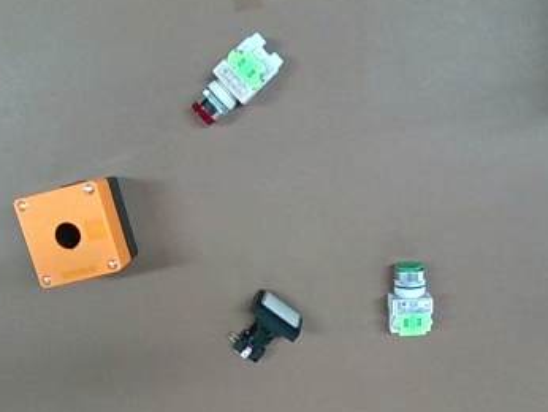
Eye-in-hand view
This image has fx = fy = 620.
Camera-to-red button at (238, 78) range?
529 mm
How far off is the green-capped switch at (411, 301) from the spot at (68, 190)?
311 mm
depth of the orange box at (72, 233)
516 mm
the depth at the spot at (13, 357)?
590 mm
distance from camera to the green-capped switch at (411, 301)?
551 mm
